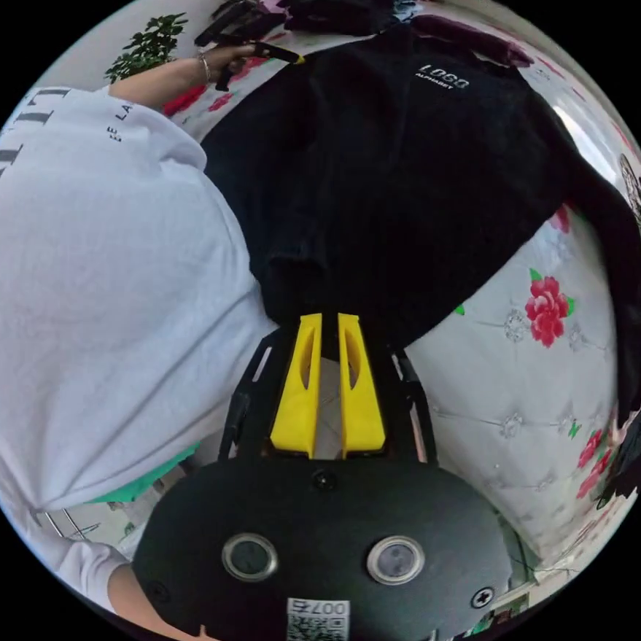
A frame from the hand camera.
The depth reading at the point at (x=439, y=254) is 18 cm.
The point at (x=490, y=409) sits 17 cm from the camera.
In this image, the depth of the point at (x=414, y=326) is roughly 20 cm.
